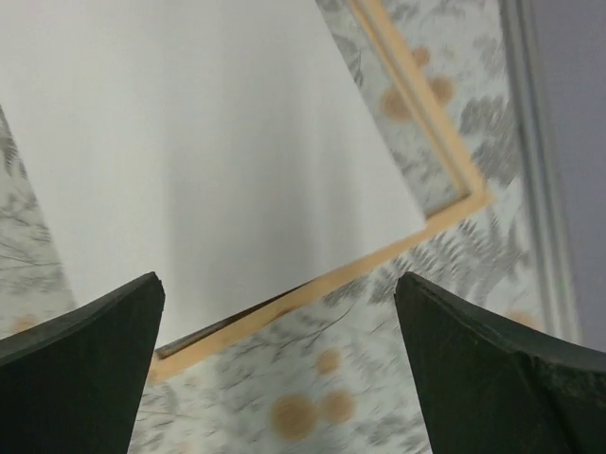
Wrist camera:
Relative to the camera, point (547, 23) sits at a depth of 0.436 metres.
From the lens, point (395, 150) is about 0.394 metres away.
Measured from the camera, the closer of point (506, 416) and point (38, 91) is point (506, 416).
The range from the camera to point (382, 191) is 0.386 metres.
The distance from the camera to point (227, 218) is 0.365 metres.
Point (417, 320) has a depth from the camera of 0.128 metres.
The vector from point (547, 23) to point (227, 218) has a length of 0.386 metres.
